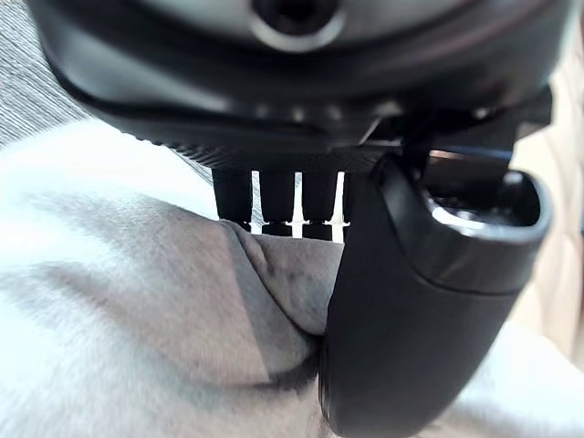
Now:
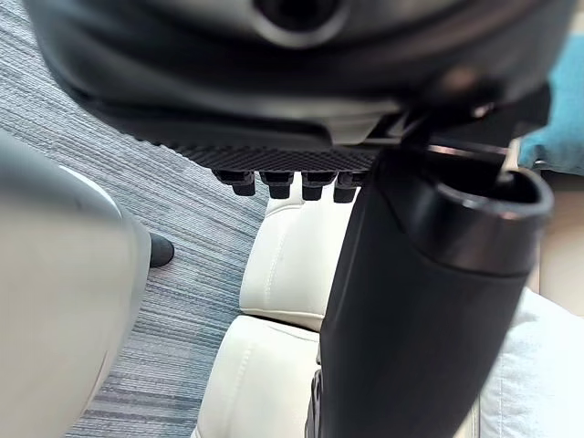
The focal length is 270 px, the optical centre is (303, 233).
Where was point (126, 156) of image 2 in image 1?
hidden
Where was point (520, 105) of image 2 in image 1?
on the gripper
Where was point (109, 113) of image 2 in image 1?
on the gripper
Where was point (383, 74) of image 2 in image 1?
on the gripper
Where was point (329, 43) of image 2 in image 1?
on the gripper
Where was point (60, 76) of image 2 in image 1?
on the gripper
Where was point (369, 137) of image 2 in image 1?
on the gripper
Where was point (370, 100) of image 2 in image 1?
on the gripper
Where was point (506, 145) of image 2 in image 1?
on the gripper
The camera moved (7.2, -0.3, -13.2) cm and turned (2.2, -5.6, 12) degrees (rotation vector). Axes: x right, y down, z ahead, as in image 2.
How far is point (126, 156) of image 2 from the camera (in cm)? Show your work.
Match in image 1: hidden, so can't triangulate
Depth: about 54.9 cm
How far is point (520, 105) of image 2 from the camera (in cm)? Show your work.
Match in image 1: it moves with the camera, so can't triangulate
Depth: about 4.4 cm
